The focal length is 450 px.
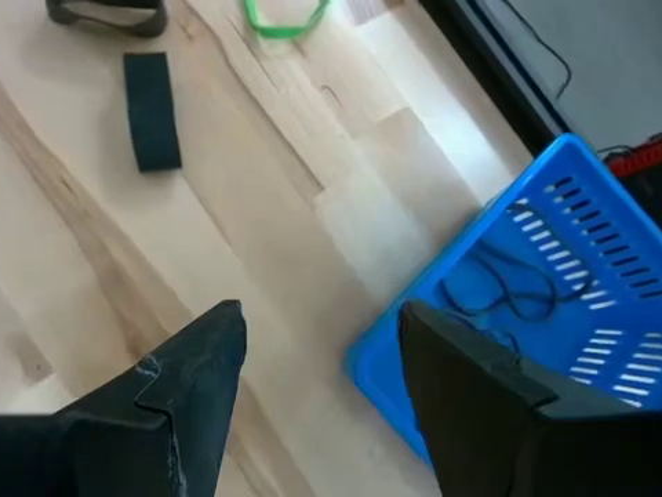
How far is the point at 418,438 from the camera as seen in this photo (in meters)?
0.160

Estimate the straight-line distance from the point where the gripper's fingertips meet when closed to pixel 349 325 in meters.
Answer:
0.108

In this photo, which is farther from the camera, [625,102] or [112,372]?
[625,102]

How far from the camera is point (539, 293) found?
0.828ft

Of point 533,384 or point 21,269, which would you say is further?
point 21,269

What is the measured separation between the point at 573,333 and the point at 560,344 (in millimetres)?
11

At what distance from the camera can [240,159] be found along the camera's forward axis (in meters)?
0.215

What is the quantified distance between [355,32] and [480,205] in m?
0.120

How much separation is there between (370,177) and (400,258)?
4.5cm

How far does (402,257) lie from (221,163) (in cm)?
10.2

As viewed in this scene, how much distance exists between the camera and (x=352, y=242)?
0.742 feet

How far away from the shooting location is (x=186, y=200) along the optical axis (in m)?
0.202

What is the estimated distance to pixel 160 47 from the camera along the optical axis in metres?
0.214

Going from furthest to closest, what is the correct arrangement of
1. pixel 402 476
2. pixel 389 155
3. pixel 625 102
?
pixel 625 102 → pixel 389 155 → pixel 402 476

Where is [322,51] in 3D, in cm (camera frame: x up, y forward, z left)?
(10.8, 24.5, 0.5)

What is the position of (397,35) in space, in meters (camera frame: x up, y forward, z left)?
(0.125, 0.266, -0.039)

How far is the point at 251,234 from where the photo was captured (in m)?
0.209

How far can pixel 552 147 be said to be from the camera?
205mm

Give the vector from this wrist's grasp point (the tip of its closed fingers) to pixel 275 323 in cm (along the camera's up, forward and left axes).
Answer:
(-1.7, 9.4, 2.5)

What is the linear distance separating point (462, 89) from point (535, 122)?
0.148 feet

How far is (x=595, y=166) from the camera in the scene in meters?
0.212

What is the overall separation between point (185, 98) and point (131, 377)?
0.179 meters

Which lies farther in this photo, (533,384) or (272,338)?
(272,338)

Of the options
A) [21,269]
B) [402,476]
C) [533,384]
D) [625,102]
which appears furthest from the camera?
[625,102]

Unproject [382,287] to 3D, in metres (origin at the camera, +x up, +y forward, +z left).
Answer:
(-0.019, 0.226, -0.025)

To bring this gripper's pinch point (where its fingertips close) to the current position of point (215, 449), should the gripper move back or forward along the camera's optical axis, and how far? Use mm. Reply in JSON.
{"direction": "back", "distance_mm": 29}

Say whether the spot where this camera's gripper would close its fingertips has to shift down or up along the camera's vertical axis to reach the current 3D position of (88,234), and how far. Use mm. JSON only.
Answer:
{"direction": "up", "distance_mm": 24}
